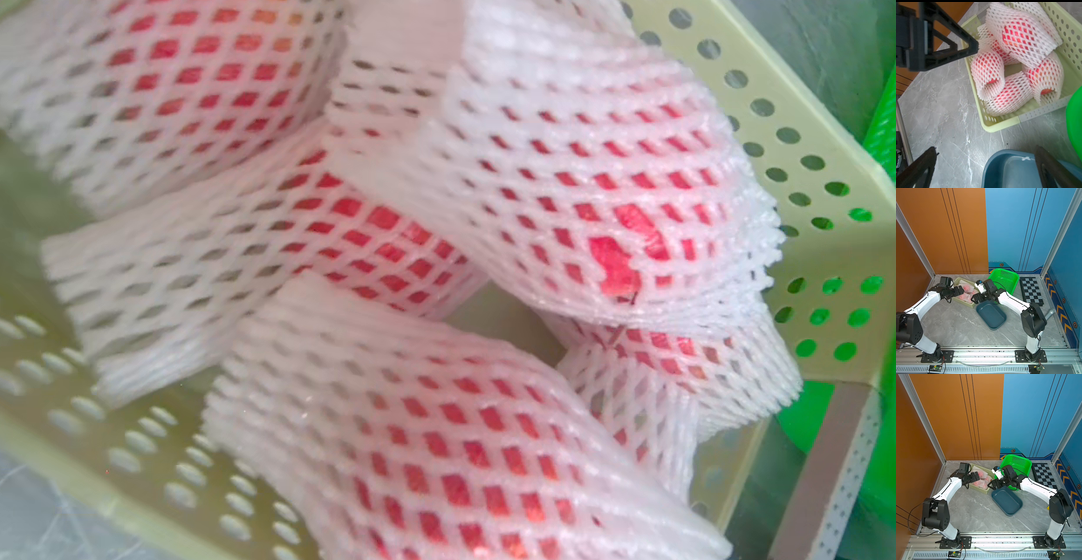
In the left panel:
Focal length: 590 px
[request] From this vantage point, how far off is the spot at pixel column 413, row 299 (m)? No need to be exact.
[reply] roughly 0.17m
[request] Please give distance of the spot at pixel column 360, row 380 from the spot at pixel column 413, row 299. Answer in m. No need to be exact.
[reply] roughly 0.03m
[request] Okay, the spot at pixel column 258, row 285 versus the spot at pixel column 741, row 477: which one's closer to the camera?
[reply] the spot at pixel column 258, row 285
